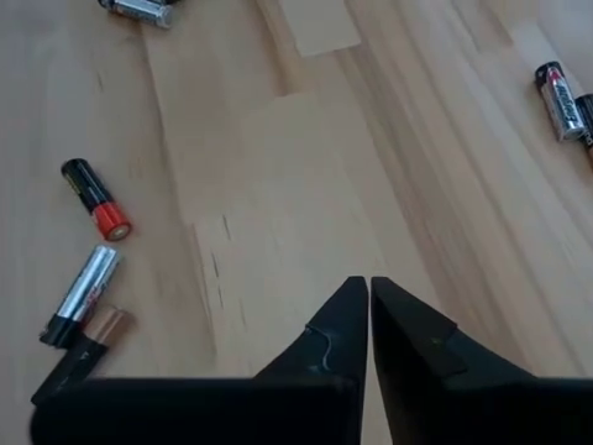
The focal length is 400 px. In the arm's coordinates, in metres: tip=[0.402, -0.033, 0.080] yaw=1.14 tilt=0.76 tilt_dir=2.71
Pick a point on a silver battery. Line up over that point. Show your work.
Silver battery: at (92, 282)
Going straight down, the gripper lands at: (350, 337)
Error right in the picture ~ -0.121 m
Error up in the picture ~ 0.022 m
Picture right, in the arm's axes = (cos(yaw), sin(yaw)) = (cos(1.14), sin(1.14)) = (0.418, 0.909)
Picture up, in the arm's axes = (-sin(yaw), cos(yaw)) = (-0.909, 0.418)
Move = error right * picture right + error up * picture up = -0.121 * (0.418, 0.909) + 0.022 * (-0.909, 0.418) = (-0.071, -0.101) m
Target = tip + move = (0.402, -0.033) + (-0.071, -0.101) = (0.331, -0.134) m
Distance to move = sqrt((-0.071)**2 + (-0.101)**2) = 0.123 m
Lined up to begin with (within 0.02 m)? 0.123 >= 0.02, so no
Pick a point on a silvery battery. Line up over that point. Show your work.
Silvery battery: at (550, 76)
Going straight down, the gripper lands at: (350, 337)
Error right in the picture ~ 0.123 m
Error up in the picture ~ 0.149 m
Picture right, in the arm's axes = (cos(yaw), sin(yaw)) = (cos(1.14), sin(1.14)) = (0.418, 0.909)
Picture up, in the arm's axes = (-sin(yaw), cos(yaw)) = (-0.909, 0.418)
Move = error right * picture right + error up * picture up = 0.123 * (0.418, 0.909) + 0.149 * (-0.909, 0.418) = (-0.084, 0.174) m
Target = tip + move = (0.402, -0.033) + (-0.084, 0.174) = (0.318, 0.141) m
Distance to move = sqrt((-0.084)**2 + 0.174**2) = 0.193 m
Lined up to begin with (within 0.02 m)? 0.193 >= 0.02, so no
